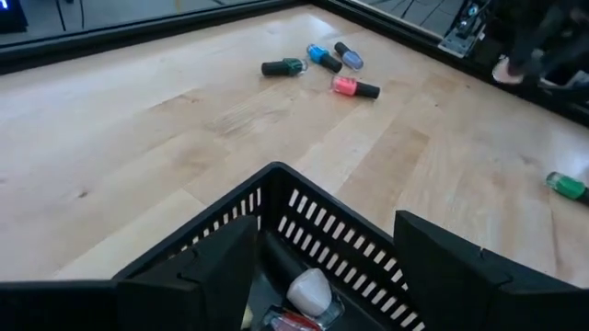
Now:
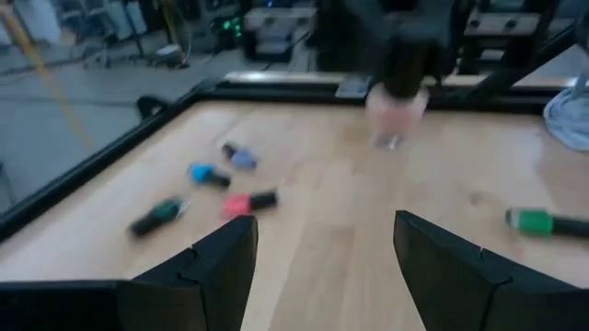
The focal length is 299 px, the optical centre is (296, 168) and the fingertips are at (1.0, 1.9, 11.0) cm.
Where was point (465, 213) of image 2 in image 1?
[517, 165]
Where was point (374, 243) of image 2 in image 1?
[442, 152]
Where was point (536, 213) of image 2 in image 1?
[573, 182]
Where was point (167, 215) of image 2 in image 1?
[293, 70]
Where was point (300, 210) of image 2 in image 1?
[391, 110]
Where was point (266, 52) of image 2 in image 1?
out of view
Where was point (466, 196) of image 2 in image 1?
[520, 155]
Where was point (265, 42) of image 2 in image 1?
out of view
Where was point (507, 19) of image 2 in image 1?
out of view
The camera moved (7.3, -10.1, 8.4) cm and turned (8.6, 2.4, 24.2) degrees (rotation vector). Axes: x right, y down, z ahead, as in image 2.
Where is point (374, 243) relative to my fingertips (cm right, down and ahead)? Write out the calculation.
In image 1: (442, 152)
Lens distortion: small
With the camera's turn undone = (442, 152) rotated by (-8.6, -2.4, -24.2) degrees = (416, 141)
Parallax in y = 141 - 243 = -102 px
Pixels from centre = 141 - 168 = -27 px
Depth = (focal length × move down - pixels from centre × move ahead) / parallax = (299 × (-10.1) - (-27) × 8.4) / (-102) = (-3019.9 - (-226.8)) / (-102) = -2793.1 / (-102) = 27.4 cm
Right of the camera = (x - centre x) × depth / focal length = (374 - 296) × 27.4 / 299 = 7.1 cm
Down from the camera = (y - centre y) × depth / focal length = (243 - 168) × 27.4 / 299 = 6.9 cm
Offset = (right, down, depth) - fingertips = (7.1, 6.9, 27.4) - (1.0, 1.9, 11.0) = (6.1, 5.0, 16.4) cm
Between the fingers? no
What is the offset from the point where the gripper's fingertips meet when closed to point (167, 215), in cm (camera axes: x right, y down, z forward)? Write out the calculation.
In image 1: (293, 70)
Lens distortion: small
With the camera's turn undone = (293, 70) rotated by (-8.6, -2.4, -24.2) degrees = (252, 128)
Parallax in y = 128 - 215 = -87 px
Pixels from centre = 128 - 168 = -40 px
Depth = (focal length × move down - pixels from centre × move ahead) / parallax = (299 × (-10.1) - (-40) × 8.4) / (-87) = (-3019.9 - (-336)) / (-87) = -2683.9 / (-87) = 30.8 cm
Right of the camera = (x - centre x) × depth / focal length = (167 - 296) × 30.8 / 299 = -13.3 cm
Down from the camera = (y - centre y) × depth / focal length = (215 - 168) × 30.8 / 299 = 4.8 cm
Offset = (right, down, depth) - fingertips = (-13.3, 4.8, 30.8) - (1.0, 1.9, 11.0) = (-14.3, 2.9, 19.8) cm
Between the fingers? no
